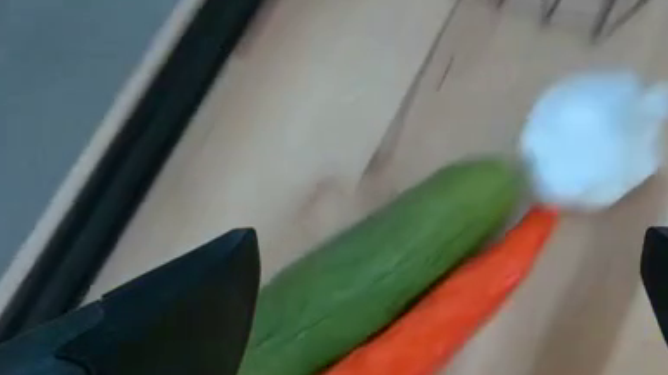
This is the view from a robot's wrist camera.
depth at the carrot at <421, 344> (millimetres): 220
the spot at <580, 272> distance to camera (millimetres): 233
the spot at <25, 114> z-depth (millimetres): 1444
